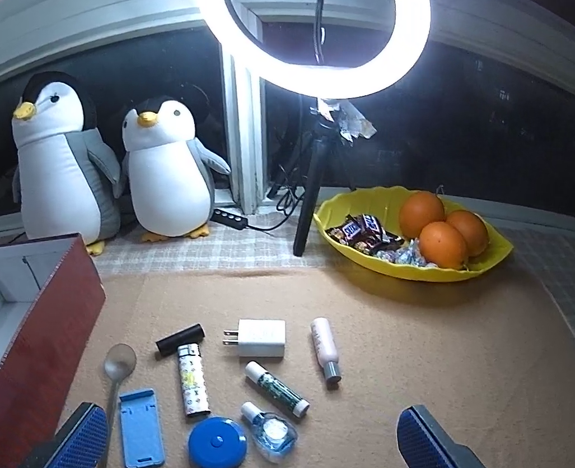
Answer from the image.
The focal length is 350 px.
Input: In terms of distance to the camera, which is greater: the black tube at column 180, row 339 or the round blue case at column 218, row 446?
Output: the black tube
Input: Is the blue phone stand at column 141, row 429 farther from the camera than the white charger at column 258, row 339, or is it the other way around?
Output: the white charger
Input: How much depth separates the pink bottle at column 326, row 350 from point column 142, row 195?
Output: 14.5 centimeters
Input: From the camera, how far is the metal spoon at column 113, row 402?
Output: 27.5 centimeters
